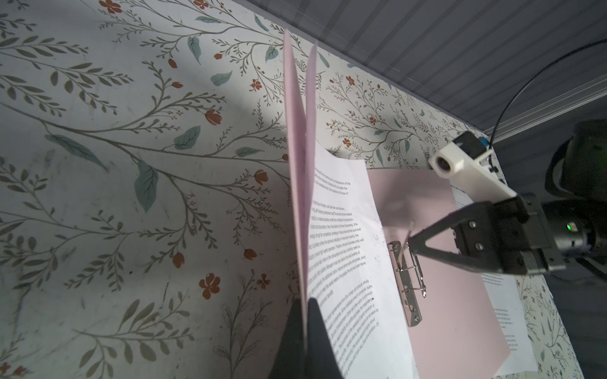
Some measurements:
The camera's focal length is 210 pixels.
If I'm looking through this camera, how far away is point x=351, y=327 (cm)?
16.3 centimeters.

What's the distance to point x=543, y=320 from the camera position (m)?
0.477 meters.

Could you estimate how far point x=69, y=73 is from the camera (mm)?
167 millimeters.

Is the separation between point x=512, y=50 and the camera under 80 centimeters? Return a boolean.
True

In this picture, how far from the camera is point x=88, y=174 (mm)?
155 millimeters.

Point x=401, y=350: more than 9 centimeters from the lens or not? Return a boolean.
True

